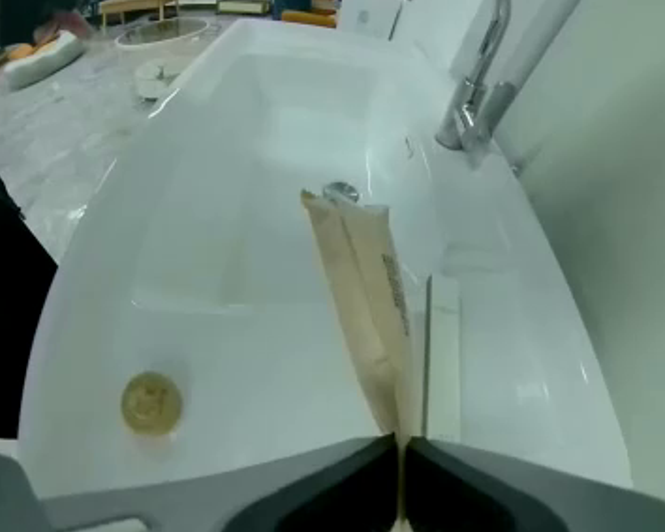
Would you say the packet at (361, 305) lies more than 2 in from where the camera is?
yes
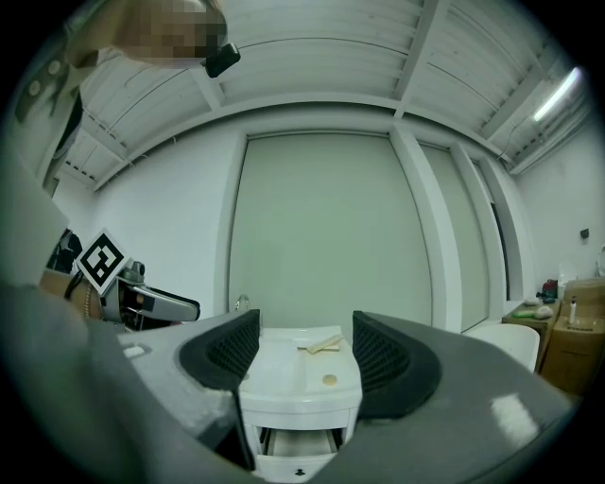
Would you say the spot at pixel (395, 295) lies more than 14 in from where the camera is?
yes
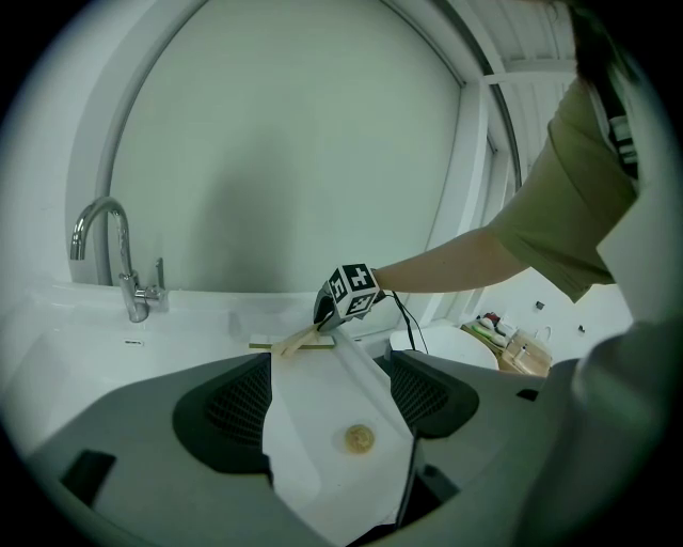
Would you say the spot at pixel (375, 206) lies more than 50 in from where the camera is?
no
